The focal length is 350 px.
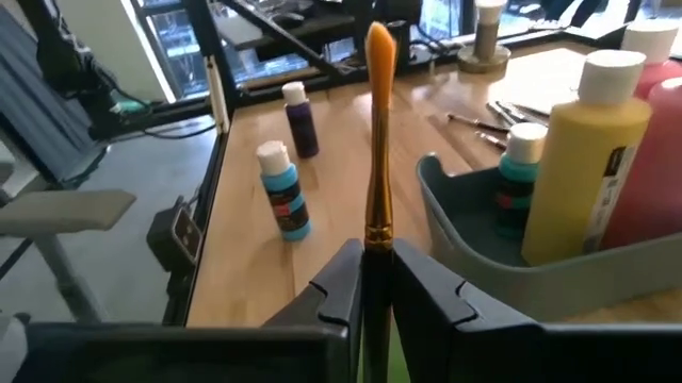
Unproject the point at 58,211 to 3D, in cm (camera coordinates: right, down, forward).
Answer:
(-48.6, 3.3, 57.1)

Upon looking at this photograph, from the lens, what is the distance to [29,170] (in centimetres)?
229.1

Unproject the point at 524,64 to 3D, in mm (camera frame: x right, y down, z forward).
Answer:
(339, -245, 661)

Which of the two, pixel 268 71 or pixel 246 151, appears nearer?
pixel 246 151

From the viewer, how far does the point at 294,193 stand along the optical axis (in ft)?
1.080

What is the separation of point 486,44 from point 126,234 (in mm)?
1957

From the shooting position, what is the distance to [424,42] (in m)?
0.725

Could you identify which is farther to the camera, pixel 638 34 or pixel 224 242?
pixel 224 242

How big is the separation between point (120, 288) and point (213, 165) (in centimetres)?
136.7

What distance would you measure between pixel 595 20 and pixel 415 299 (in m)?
4.144

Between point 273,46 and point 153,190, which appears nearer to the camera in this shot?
point 273,46

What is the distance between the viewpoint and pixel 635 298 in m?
0.247

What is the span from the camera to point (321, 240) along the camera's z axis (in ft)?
1.143

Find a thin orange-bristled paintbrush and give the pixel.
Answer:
(375, 138)

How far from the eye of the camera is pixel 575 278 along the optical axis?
205 mm

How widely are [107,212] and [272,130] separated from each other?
29.1cm

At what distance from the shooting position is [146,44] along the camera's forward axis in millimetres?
3141

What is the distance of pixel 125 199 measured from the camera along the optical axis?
1.867ft
